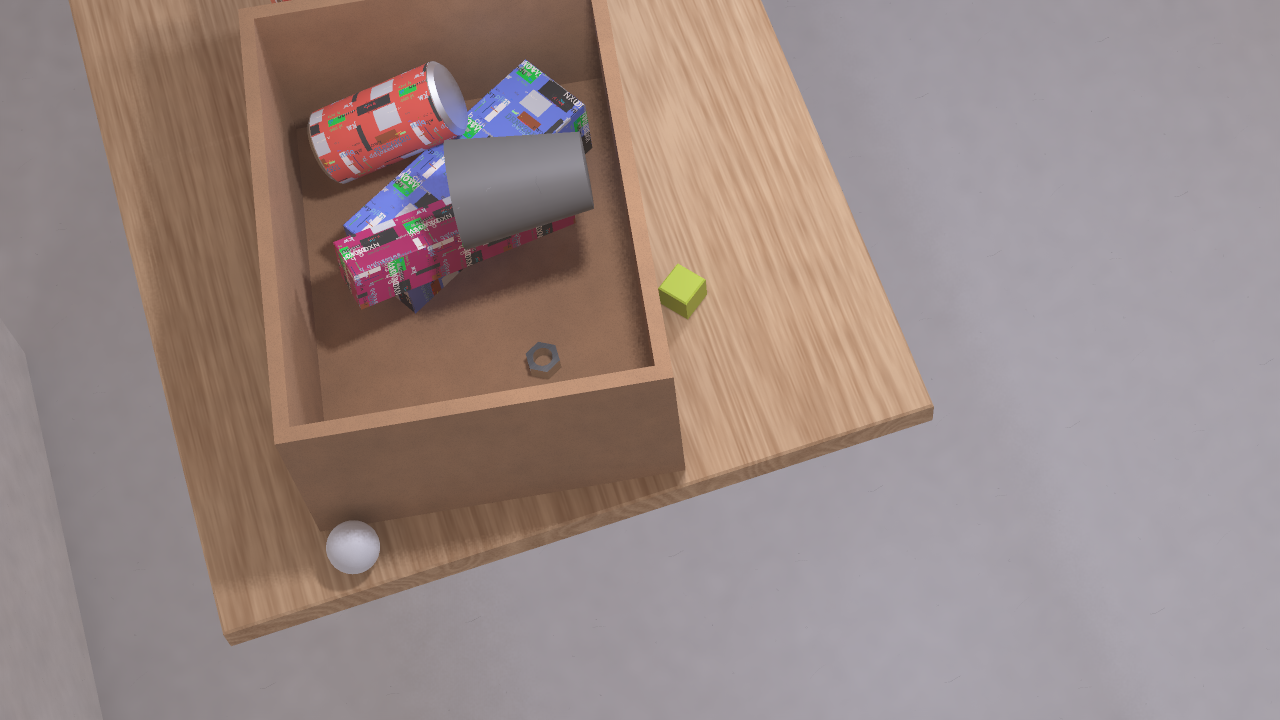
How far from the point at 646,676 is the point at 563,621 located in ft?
0.412

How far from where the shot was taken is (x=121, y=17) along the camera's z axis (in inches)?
80.53

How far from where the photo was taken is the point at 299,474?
5.576 ft

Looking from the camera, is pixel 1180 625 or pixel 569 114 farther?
pixel 1180 625

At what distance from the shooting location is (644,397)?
1672 millimetres

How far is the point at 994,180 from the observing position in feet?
9.750

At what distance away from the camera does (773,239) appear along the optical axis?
6.205 ft

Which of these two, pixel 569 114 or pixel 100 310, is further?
pixel 100 310

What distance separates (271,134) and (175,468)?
114.0 cm

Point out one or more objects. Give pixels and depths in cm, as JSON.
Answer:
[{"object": "cup", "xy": [515, 183], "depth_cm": 171.4}, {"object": "ball", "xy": [353, 547], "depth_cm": 174.7}]

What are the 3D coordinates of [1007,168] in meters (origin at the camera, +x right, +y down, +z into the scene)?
(0.492, -0.257, 2.979)

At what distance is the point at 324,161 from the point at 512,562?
39.84 inches

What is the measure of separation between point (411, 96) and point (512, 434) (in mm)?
318

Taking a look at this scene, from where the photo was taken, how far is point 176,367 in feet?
6.157

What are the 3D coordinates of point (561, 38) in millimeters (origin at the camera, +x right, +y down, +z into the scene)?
(-68, -277, 1913)

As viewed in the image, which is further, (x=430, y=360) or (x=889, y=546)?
(x=889, y=546)

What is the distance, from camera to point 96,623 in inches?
109.32

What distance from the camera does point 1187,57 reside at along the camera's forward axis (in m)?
3.037
